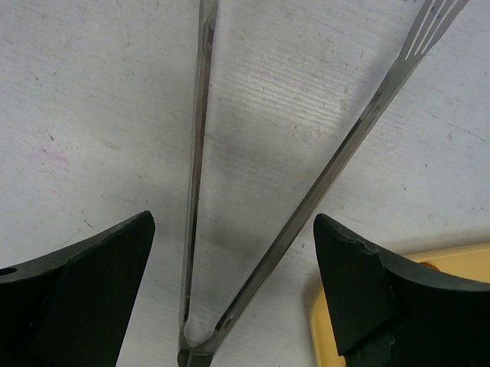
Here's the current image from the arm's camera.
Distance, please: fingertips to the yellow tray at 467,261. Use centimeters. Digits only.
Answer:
14.7
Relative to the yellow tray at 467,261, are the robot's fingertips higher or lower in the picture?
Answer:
higher
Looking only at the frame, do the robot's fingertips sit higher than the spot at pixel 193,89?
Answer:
no
